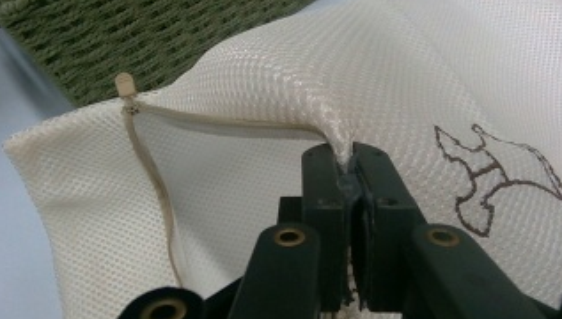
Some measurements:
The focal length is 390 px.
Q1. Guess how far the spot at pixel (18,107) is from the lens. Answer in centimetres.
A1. It's about 37.3 cm away.

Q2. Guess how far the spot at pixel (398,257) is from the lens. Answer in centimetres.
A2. It's about 7.6 cm away.

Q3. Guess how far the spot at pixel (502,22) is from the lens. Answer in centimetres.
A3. It's about 30.8 cm away.

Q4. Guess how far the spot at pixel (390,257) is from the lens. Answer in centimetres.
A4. It's about 7.7 cm away.

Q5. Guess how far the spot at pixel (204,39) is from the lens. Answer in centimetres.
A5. It's about 33.5 cm away.

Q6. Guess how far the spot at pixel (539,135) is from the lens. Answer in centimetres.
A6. It's about 26.7 cm away.

